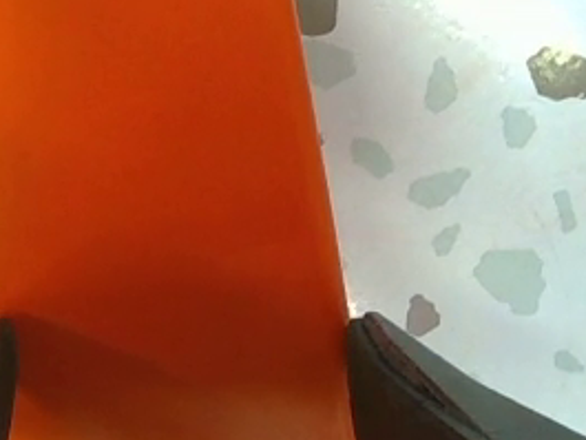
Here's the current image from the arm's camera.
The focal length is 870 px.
Of point (549, 166) and point (178, 297), the one farther from the camera is point (549, 166).
Looking through the camera, point (40, 235) is about 14 centimetres away.
The estimated distance from point (40, 235) to point (237, 43) is 4 centimetres.
The distance from the camera to point (45, 189) is 14 centimetres.
Measured from the camera, point (237, 43) is 13 centimetres away.
